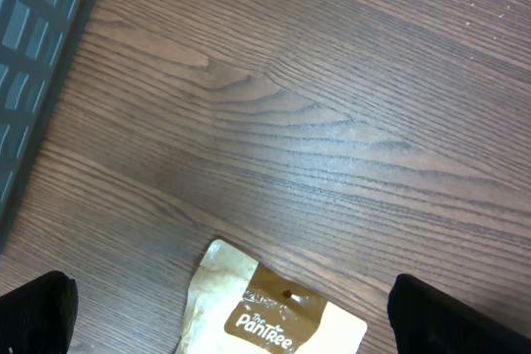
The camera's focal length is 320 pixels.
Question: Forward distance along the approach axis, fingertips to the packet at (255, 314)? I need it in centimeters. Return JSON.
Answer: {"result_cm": 11.6}

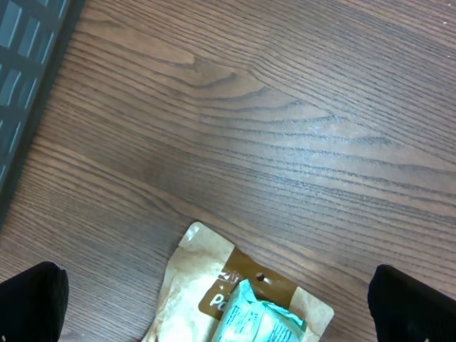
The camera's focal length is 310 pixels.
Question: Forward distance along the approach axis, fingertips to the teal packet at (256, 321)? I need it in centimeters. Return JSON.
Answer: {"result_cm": 9.9}

